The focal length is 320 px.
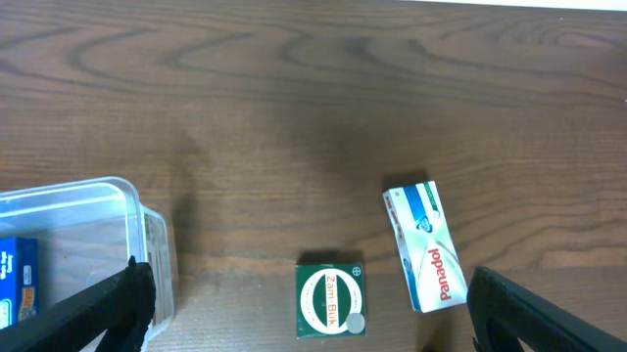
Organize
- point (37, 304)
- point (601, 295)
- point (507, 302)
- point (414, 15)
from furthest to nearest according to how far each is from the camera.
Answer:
point (414, 15)
point (601, 295)
point (37, 304)
point (507, 302)

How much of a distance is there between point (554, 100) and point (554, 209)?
0.14 m

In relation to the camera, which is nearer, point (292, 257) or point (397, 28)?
point (292, 257)

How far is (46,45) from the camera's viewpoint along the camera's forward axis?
0.36 m

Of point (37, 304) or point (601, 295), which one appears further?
point (601, 295)

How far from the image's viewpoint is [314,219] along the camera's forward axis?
0.33 meters

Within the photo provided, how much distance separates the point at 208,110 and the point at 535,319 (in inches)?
13.54

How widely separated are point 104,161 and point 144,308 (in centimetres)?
29.4

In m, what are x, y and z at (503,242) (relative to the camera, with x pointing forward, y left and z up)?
(0.344, -0.210, -0.074)

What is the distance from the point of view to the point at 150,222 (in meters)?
0.24

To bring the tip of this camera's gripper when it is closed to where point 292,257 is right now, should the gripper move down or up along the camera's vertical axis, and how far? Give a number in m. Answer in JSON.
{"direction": "down", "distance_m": 0.049}

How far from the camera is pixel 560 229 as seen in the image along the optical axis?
355 millimetres

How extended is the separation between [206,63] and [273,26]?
95 millimetres

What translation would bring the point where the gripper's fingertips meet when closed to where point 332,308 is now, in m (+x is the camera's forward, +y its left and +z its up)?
(0.189, -0.020, -0.085)

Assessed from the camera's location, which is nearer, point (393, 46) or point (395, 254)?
point (395, 254)

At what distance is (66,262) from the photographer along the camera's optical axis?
0.30 m

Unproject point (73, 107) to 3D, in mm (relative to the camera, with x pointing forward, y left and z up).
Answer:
(340, 256, 73)

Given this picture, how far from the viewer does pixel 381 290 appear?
1.042 ft

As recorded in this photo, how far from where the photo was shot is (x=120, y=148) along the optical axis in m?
0.33

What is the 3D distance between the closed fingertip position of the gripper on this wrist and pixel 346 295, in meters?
0.21

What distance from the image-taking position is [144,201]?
0.32 m

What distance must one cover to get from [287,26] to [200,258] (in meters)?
0.29

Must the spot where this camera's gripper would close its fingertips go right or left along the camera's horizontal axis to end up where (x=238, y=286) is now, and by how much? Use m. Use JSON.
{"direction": "left", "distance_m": 0.070}

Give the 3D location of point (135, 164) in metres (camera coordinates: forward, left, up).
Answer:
(0.330, 0.182, 0.010)

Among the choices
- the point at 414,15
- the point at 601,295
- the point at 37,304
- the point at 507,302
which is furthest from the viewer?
the point at 414,15

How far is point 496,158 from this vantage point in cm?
37.1

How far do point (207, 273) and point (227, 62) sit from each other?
237 millimetres
